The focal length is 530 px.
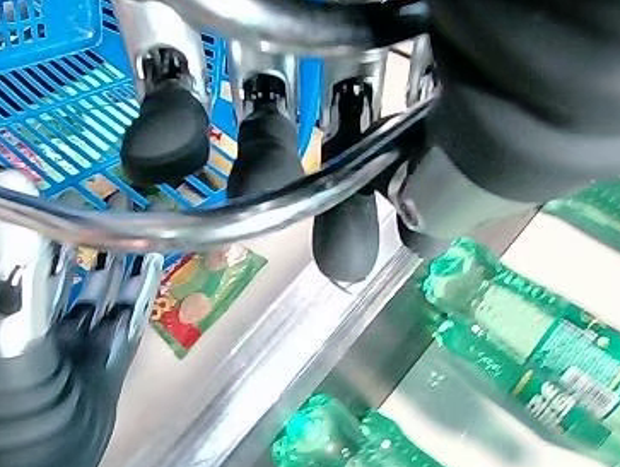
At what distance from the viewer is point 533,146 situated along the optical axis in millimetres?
73

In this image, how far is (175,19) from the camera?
0.447ft

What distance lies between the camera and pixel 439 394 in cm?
54.5

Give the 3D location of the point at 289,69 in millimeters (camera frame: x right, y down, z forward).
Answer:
(-7, -53, 174)

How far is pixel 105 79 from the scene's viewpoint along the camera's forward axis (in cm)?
46.9

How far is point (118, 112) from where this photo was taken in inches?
17.53

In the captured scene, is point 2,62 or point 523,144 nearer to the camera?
point 523,144

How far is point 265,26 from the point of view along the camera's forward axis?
0.278 ft

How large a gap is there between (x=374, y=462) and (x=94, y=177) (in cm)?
29.0

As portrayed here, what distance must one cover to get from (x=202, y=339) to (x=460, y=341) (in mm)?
278

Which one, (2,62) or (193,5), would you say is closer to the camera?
(193,5)

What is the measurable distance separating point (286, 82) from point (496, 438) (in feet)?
1.462

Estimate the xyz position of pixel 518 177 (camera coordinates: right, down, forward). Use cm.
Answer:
(3.0, -0.8, 7.9)

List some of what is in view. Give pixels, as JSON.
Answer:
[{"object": "wire handle", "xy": [204, 219]}]

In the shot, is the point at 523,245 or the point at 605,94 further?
the point at 523,245

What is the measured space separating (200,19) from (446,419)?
0.520 metres

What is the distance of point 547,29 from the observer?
0.058 m

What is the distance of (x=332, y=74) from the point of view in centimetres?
15.0
